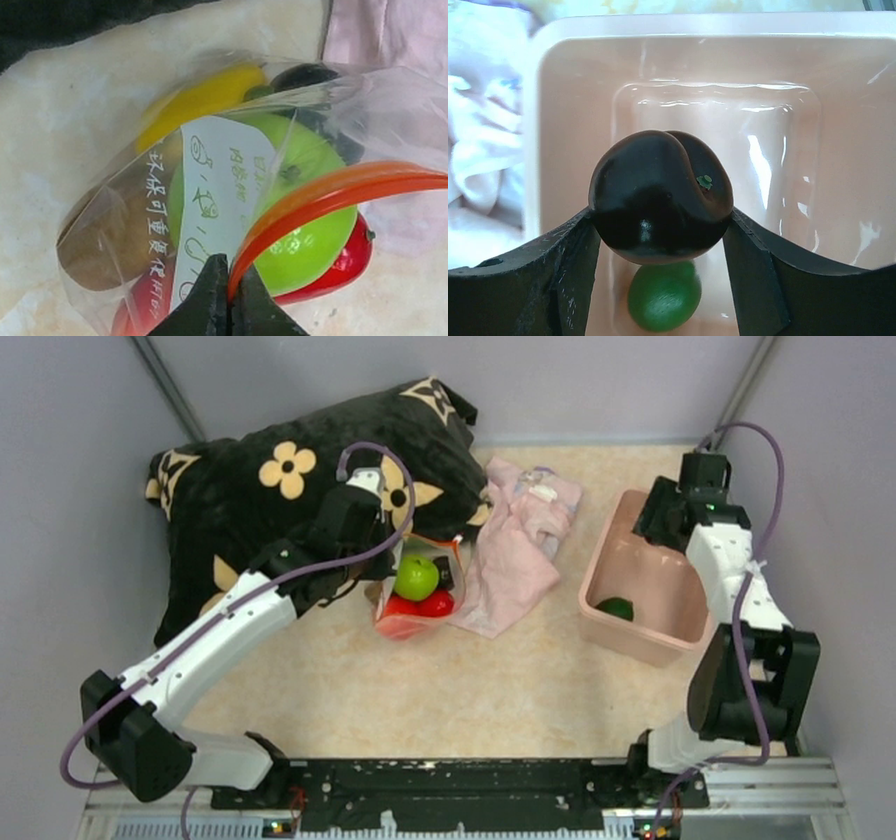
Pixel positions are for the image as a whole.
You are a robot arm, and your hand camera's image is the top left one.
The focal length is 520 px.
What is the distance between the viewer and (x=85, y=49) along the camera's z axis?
33.6 cm

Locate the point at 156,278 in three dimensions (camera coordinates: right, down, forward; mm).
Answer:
(-27, 44, 203)

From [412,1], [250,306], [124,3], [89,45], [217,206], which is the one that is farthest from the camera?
[89,45]

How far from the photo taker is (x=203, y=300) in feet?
0.36

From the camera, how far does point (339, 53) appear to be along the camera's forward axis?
35.7 centimetres

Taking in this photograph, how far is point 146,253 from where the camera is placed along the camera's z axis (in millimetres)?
207

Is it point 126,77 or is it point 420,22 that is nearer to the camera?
point 420,22

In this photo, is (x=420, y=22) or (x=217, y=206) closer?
(x=217, y=206)

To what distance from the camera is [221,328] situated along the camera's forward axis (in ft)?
0.32

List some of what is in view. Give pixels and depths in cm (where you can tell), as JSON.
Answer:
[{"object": "orange-red zipper", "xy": [381, 181]}, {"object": "green apple", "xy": [315, 237], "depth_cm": 19.7}, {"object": "zip-top bag", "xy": [236, 183], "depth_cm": 18.7}, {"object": "yellow fruit", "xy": [195, 102], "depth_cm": 27.1}, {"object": "brown fruit", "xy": [94, 250], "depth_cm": 22.6}, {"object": "red fruit", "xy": [352, 267], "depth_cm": 26.0}]

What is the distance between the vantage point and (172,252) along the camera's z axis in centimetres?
19.8

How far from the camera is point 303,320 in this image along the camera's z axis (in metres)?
0.35

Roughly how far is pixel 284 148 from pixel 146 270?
0.07 m

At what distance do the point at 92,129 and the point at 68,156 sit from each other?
0.02m

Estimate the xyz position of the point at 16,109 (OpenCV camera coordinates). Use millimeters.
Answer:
(-130, -36, 326)

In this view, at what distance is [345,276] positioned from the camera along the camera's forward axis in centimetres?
26.0

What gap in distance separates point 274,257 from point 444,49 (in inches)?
7.91

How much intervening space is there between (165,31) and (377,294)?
23.4 cm
